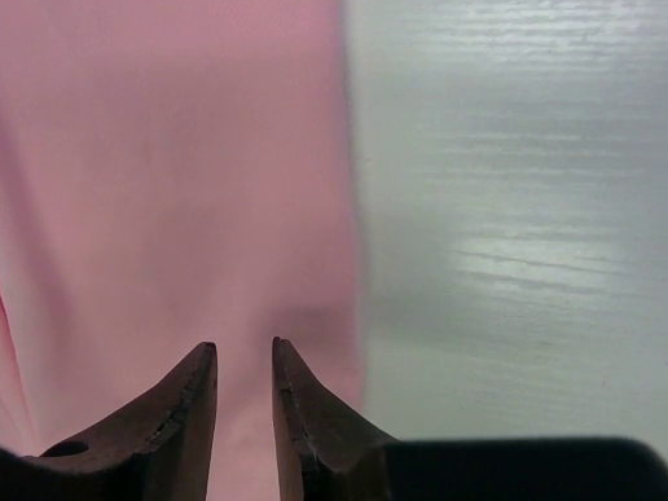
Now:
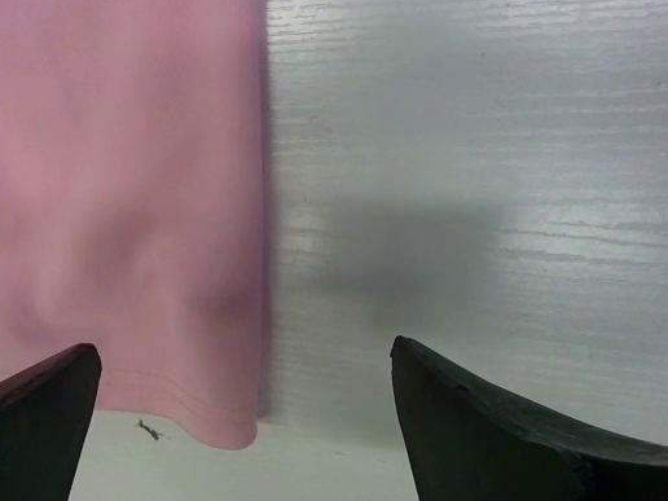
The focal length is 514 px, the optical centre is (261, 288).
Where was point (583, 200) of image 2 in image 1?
[605, 235]
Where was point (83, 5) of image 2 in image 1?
[121, 22]
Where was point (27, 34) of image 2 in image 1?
[58, 47]
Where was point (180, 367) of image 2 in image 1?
hidden
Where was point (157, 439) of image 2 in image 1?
hidden
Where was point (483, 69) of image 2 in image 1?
[519, 108]
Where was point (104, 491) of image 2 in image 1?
out of view
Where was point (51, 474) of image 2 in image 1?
on the gripper
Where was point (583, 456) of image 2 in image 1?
on the gripper
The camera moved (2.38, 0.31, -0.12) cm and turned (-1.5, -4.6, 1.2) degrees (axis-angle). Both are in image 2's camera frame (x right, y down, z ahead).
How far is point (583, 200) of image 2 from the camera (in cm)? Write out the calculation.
Same point in image 1: (605, 235)
Lens distortion: small
Without the rotation = (605, 235) rotated by (1.5, 4.6, -1.2) degrees = (668, 210)
Parallax in x = 668 - 583 = 85 px
Pixels from centre = 668 - 261 = 407 px
Depth = (focal length × move right - pixels from centre × move ahead) / parallax = (514 × 2.38 - 407 × (-0.12)) / 85 = (1223.32 - (-48.84)) / 85 = 1272.16 / 85 = 15.0 cm
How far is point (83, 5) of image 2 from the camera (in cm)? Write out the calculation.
Same point in image 1: (121, 22)
Lens distortion: small
Without the rotation = (121, 22) rotated by (1.5, 4.6, -1.2) degrees = (157, 13)
Parallax in x = 157 - 83 = 74 px
Pixels from centre = 157 - 261 = -104 px
Depth = (focal length × move right - pixels from centre × move ahead) / parallax = (514 × 2.38 - (-104) × (-0.12)) / 74 = (1223.32 - 12.48) / 74 = 1210.84 / 74 = 16.4 cm
